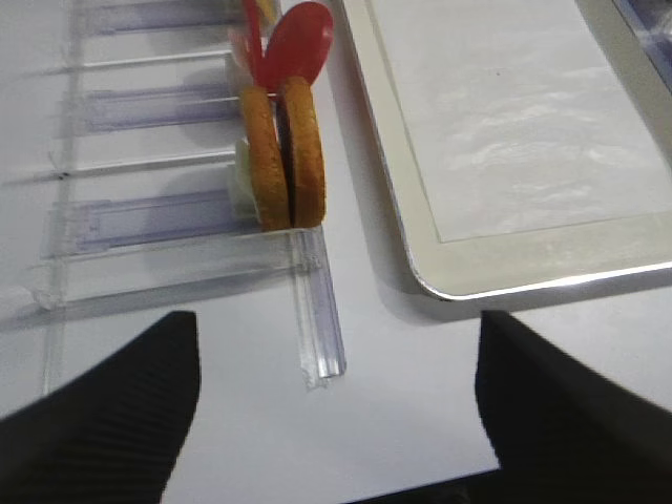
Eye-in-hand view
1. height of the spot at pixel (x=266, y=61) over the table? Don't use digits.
Five centimetres.
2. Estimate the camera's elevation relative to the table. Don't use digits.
Thirty-three centimetres.
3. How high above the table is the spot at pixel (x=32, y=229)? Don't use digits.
Zero centimetres.
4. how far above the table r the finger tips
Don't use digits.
Twenty-one centimetres.
